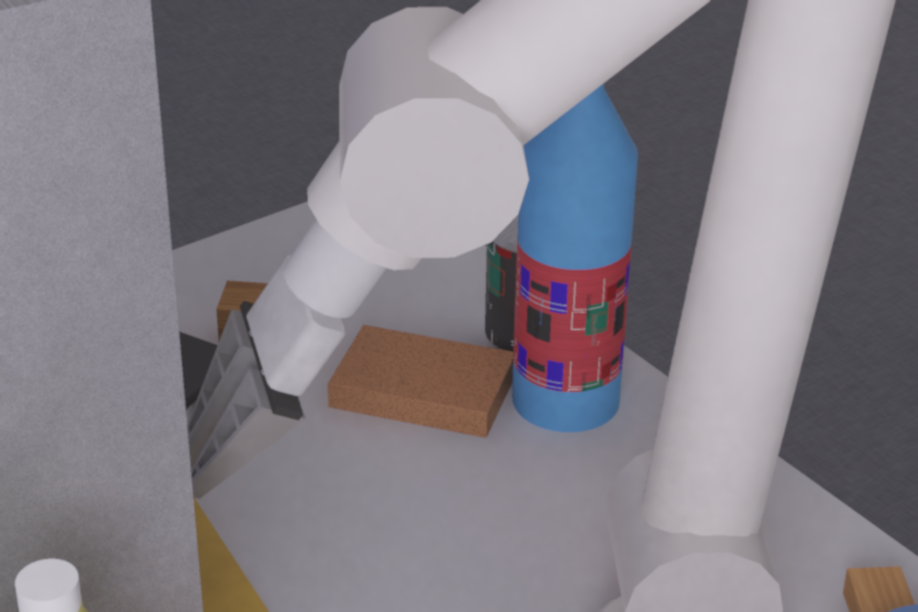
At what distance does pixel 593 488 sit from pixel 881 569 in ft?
0.756

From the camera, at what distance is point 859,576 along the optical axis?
4.503 ft

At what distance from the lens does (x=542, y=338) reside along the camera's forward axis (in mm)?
1500

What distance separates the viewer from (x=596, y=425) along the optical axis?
154.8 centimetres

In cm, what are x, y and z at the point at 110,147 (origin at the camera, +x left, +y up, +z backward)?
(16.6, 7.6, -92.3)

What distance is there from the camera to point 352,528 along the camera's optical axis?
1.445 metres

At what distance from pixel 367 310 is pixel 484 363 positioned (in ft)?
0.500

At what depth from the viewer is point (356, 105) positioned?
102.9 centimetres

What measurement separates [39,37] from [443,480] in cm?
69.2

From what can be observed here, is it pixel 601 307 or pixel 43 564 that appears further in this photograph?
pixel 601 307

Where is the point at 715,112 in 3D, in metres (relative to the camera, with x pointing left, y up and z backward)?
(-0.485, 0.366, -3.657)

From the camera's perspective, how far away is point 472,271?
1737 mm

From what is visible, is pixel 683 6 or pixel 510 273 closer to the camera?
pixel 683 6

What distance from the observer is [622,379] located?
160.4 cm

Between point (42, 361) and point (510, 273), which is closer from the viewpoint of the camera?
point (42, 361)

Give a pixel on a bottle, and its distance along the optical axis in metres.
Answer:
[574, 268], 1.456 metres

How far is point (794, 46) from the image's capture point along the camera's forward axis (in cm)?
100.9

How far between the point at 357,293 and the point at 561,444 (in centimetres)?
47.2
